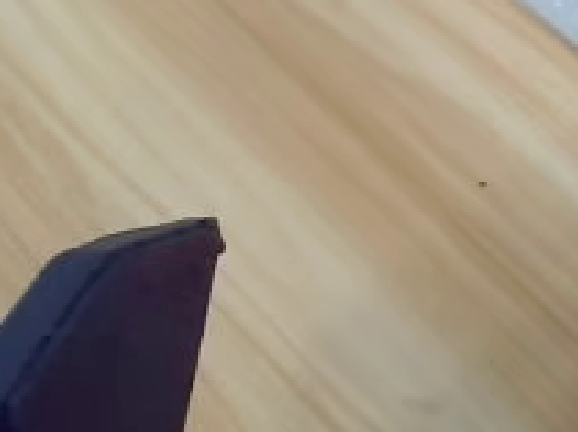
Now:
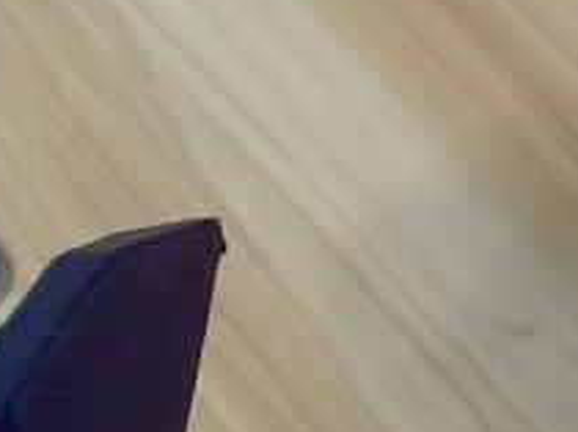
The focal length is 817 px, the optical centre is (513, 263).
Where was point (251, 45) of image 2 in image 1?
[183, 169]
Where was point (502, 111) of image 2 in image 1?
[405, 220]
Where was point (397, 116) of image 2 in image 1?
[313, 227]
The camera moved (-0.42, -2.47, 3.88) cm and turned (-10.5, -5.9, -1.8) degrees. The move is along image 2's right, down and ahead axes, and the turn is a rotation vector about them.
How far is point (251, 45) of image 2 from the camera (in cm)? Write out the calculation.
Match in image 1: (183, 169)
Lens distortion: small
Without the rotation = (183, 169) rotated by (10.5, 5.9, 1.8) degrees = (272, 9)
Parallax in y = 9 - 45 = -36 px
Pixels from centre = 9 - 263 = -254 px
Depth = (focal length * move down - pixels from centre * move ahead) / parallax = (817 * (-2.47) - (-254) * 3.88) / (-36) = (-2017.99 - (-985.52)) / (-36) = -1032.47 / (-36) = 28.7 cm
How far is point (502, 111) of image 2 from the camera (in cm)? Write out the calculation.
Match in image 1: (405, 220)
Lens distortion: small
Without the rotation = (405, 220) rotated by (10.5, 5.9, 1.8) degrees = (492, 65)
Parallax in y = 65 - 111 = -46 px
Pixels from centre = 65 - 263 = -198 px
Depth = (focal length * move down - pixels from centre * move ahead) / parallax = (817 * (-2.47) - (-198) * 3.88) / (-46) = (-2017.99 - (-768.24)) / (-46) = -1249.75 / (-46) = 27.2 cm
